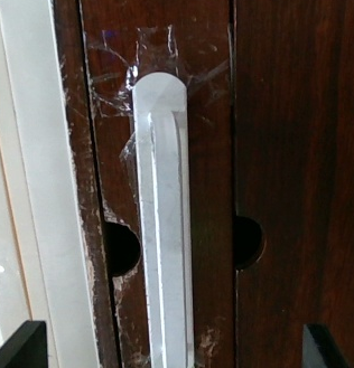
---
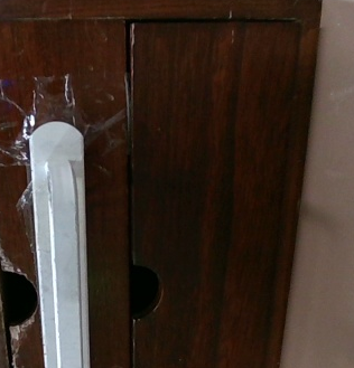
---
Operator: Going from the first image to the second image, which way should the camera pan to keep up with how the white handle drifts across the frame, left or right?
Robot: Left
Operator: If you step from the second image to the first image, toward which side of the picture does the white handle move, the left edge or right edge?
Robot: Right edge
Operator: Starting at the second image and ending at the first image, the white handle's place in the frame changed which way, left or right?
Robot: Right
